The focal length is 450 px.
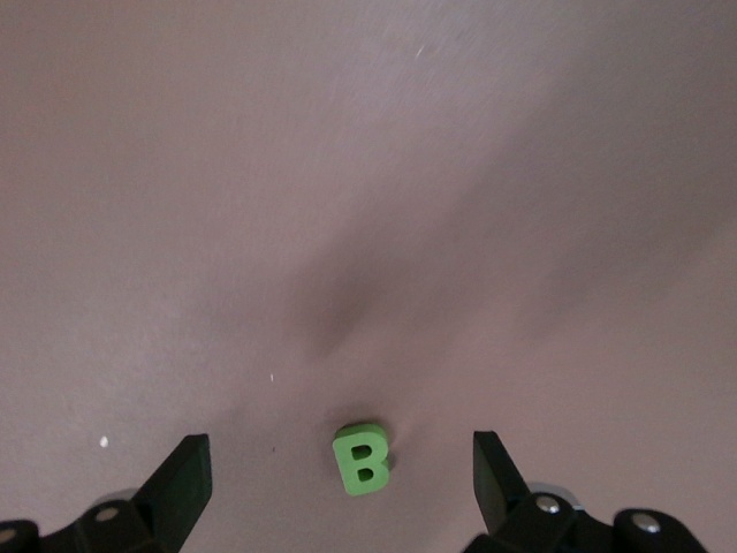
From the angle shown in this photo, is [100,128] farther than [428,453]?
No

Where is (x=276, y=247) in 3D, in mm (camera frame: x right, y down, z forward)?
(-42, -14, 198)

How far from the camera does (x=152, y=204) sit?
0.194 m

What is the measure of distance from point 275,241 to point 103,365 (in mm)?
101

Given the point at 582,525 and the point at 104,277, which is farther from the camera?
the point at 104,277

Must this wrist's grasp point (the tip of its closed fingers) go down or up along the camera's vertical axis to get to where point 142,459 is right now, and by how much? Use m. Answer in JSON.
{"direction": "down", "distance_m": 0.028}

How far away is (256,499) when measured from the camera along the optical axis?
0.219 meters

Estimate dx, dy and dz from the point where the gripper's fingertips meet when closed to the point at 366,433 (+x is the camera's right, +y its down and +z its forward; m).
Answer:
(0.009, 0.012, 0.042)

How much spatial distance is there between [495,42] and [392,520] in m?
0.228

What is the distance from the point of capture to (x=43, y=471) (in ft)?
0.702

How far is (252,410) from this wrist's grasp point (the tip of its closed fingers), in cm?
6.6

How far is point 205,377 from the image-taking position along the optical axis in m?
0.208

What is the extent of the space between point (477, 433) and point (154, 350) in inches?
5.86

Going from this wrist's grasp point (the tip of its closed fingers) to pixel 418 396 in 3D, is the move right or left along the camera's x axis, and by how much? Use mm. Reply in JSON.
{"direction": "right", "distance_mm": 33}

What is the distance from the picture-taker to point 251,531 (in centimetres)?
22.3

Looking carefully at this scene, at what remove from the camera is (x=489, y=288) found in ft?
0.668

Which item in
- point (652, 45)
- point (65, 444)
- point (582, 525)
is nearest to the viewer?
point (582, 525)

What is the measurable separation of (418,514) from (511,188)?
0.165 metres

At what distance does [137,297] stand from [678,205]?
0.248 meters

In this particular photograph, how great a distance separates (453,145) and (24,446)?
245mm

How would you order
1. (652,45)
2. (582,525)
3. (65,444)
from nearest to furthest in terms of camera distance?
(582,525) < (652,45) < (65,444)

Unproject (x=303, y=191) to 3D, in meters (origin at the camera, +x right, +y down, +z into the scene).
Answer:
(-0.030, -0.038, 0.194)

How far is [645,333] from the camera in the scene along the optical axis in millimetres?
209

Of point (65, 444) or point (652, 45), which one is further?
point (65, 444)

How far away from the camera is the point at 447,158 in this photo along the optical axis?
19.3cm

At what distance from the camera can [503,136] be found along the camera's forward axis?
192 millimetres

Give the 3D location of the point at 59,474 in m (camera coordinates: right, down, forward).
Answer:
(-0.151, 0.095, 0.214)
